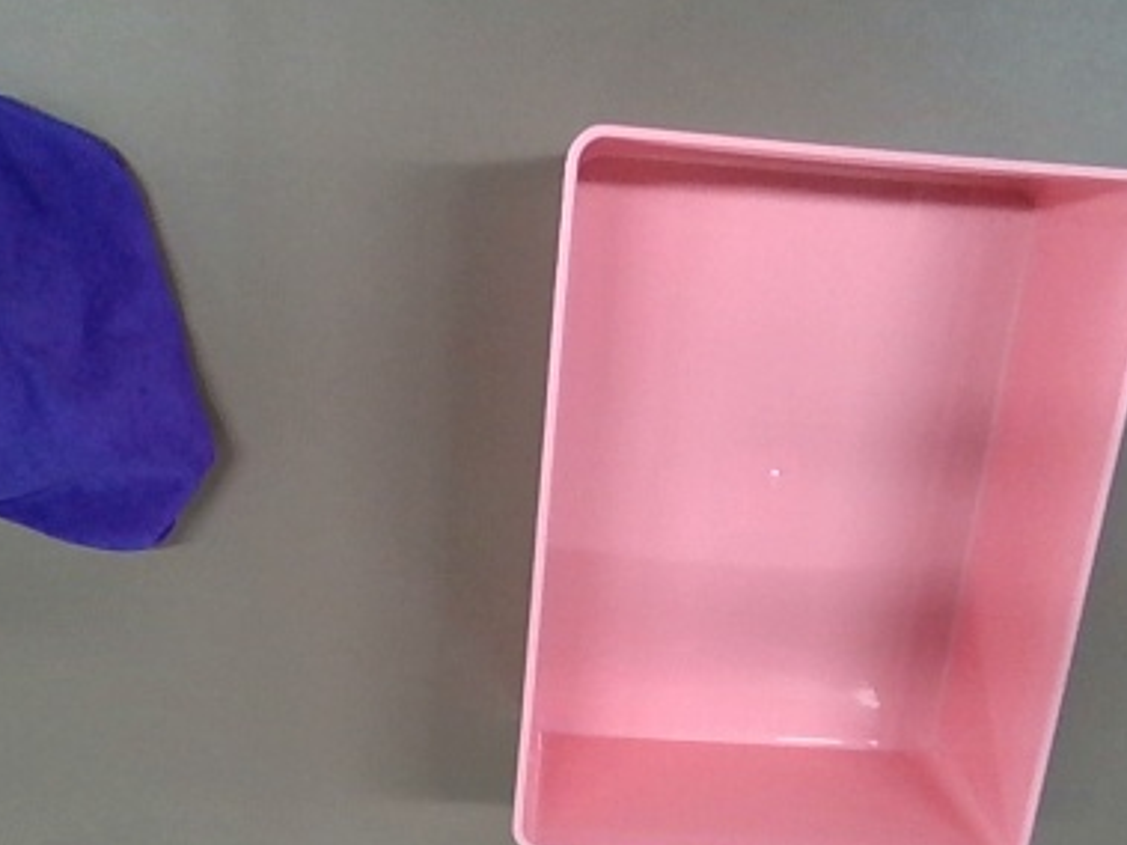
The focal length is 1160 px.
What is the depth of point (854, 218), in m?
0.542
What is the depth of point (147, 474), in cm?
54.3
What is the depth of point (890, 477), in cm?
57.9
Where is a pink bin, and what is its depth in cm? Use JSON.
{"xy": [843, 370], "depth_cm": 56.3}
